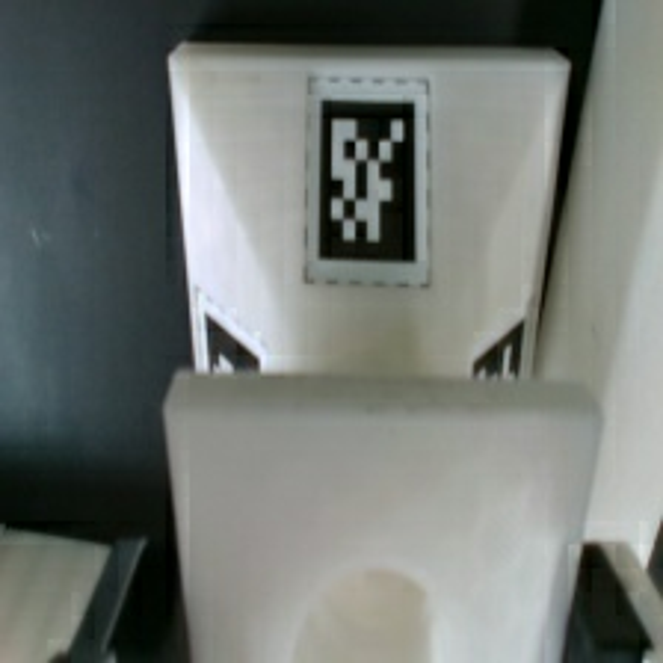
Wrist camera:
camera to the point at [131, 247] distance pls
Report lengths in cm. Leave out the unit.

12.2

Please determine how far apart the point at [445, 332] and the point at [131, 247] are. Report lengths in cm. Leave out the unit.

8.0

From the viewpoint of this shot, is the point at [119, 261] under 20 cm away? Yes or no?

Yes

